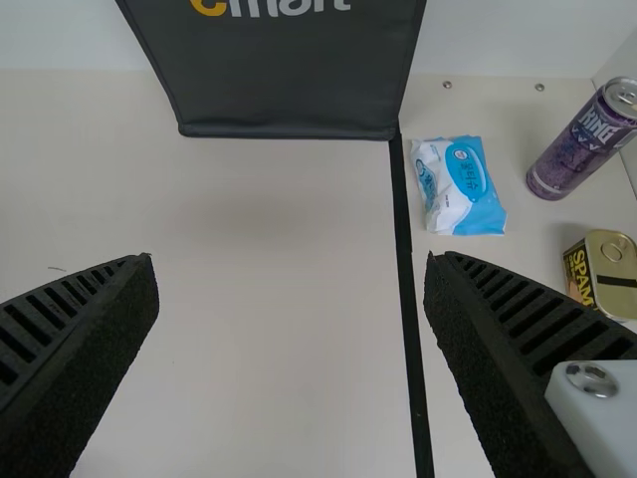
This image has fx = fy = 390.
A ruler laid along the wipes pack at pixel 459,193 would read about 11.7 centimetres.
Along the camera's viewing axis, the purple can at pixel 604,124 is 38.4 centimetres out.
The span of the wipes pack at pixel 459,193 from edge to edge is 7.8 centimetres.
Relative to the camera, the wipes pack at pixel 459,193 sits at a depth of 43.9 centimetres.
